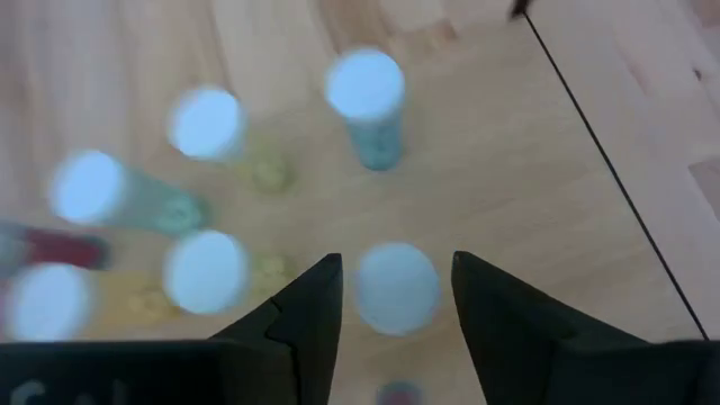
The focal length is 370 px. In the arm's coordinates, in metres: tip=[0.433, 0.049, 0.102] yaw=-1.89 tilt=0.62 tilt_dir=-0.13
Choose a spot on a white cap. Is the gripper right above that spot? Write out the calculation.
White cap: pixel (396, 288)
Where the gripper would land: (397, 269)
Gap right in the image ~ 0.000 m
Gap up in the image ~ -0.006 m
Image right, in the arm's axes = (cos(yaw), sin(yaw)) = (cos(-1.89), sin(-1.89)) = (-0.314, -0.949)
Image up, in the arm's axes = (-sin(yaw), cos(yaw)) = (0.949, -0.314)
Move = gap right * image right + gap up * image up = 0.000 * (-0.314, -0.949) + (-0.006) * (0.949, -0.314) = (-0.006, 0.002) m
Goal = tip + move = (0.433, 0.049) + (-0.006, 0.002) = (0.427, 0.051) m
Length of the move = sqrt((-0.006)**2 + 0.002**2) = 0.006 m
Lined up (within 0.02 m)? 0.006 < 0.02, so yes
